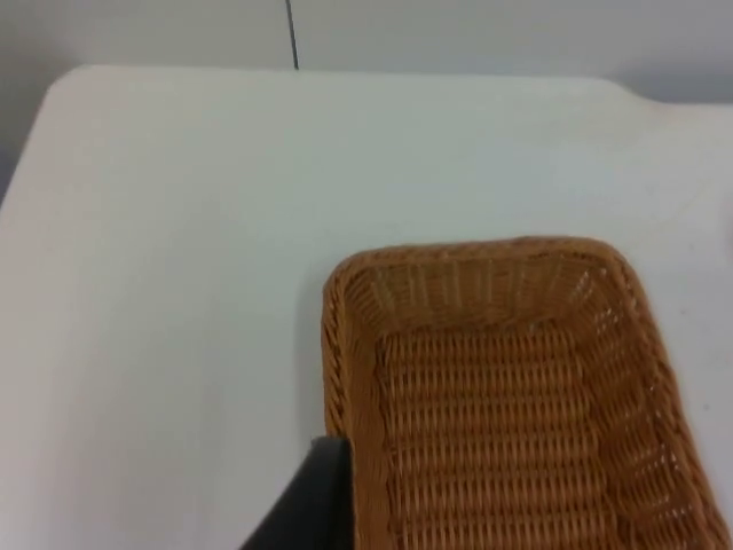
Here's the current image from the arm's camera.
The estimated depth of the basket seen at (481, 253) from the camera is 0.444 m.
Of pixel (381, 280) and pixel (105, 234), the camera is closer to pixel (381, 280).
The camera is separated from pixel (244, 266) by 0.514 m.
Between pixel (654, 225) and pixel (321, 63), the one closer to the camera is pixel (654, 225).
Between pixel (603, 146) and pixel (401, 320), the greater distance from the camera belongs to pixel (603, 146).
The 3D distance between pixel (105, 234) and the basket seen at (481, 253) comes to 0.282 m.
